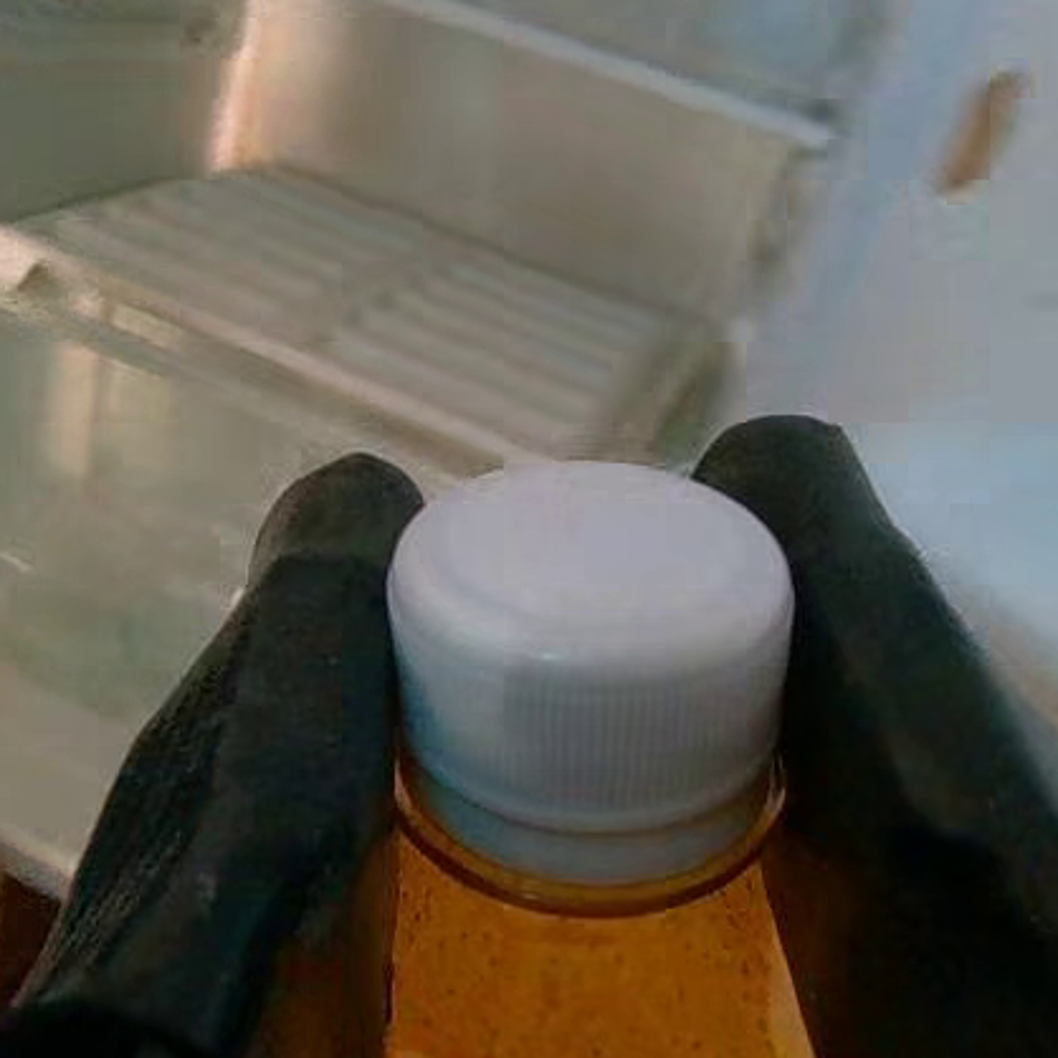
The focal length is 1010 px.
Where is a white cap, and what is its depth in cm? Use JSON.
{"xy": [585, 628], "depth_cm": 6.3}
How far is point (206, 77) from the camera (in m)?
0.592
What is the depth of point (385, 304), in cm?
44.4
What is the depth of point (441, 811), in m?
0.070
